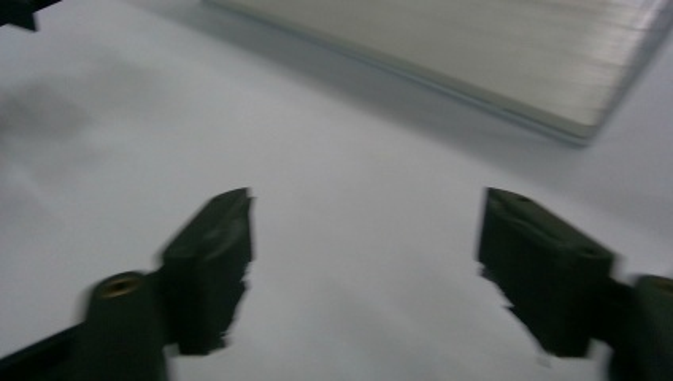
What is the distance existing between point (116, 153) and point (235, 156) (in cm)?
9.1

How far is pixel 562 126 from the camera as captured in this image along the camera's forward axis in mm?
209

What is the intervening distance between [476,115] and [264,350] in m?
0.20

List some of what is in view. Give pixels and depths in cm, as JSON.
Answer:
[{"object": "pale flat slab", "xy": [476, 54], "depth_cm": 25.2}]

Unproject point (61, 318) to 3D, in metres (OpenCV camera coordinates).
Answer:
(-0.142, 0.066, 0.177)

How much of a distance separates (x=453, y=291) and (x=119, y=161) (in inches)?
9.18

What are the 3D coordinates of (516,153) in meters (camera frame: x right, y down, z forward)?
(0.112, -0.023, 0.213)

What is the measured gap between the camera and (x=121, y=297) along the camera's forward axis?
0.200 feet

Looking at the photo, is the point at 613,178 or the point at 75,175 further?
the point at 75,175

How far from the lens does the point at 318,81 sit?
0.28m

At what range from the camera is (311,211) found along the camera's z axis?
202 millimetres

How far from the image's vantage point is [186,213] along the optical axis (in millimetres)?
210

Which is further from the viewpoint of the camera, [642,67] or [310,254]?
[642,67]

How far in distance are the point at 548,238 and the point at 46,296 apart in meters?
0.23

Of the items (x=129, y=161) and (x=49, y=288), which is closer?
(x=49, y=288)

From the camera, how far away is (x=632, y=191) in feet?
0.62

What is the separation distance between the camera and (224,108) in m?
0.27

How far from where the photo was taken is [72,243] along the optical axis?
20.4 centimetres
